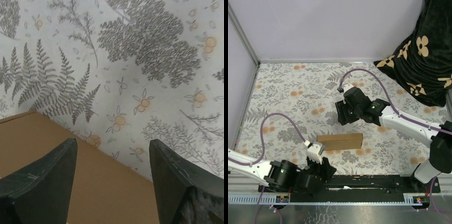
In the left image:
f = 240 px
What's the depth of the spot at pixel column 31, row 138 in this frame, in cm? Maybe 24.5 cm.
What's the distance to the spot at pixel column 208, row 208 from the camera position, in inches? The depth is 2.2 in.
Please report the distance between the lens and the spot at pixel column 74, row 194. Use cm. About 19.9 cm from the camera.
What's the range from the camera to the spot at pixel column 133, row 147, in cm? It's 28.8 cm away.
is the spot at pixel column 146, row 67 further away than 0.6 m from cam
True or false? False
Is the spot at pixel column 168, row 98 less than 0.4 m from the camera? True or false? True
